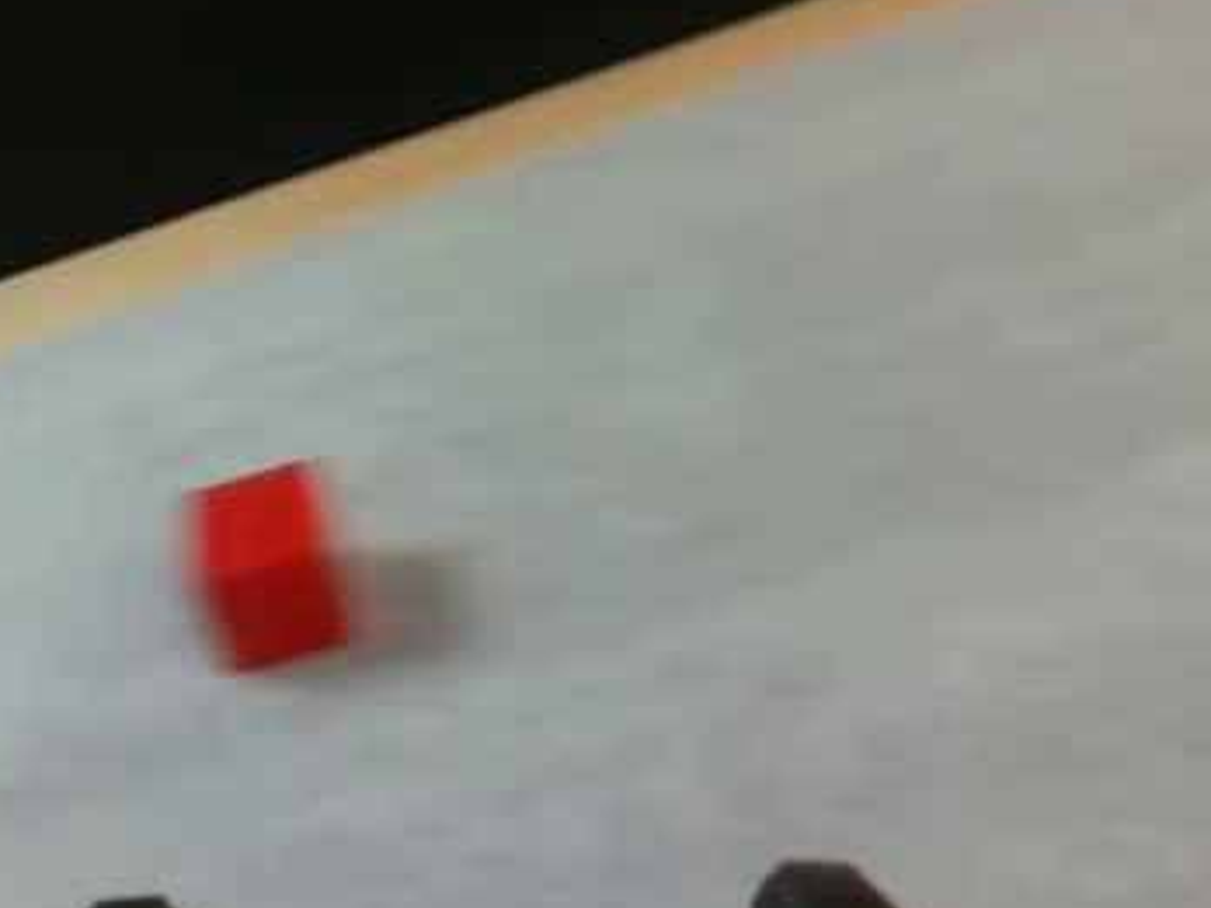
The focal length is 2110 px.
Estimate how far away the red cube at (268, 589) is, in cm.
59.7
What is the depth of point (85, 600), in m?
0.64
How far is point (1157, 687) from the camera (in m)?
0.52
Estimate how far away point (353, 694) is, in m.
0.58
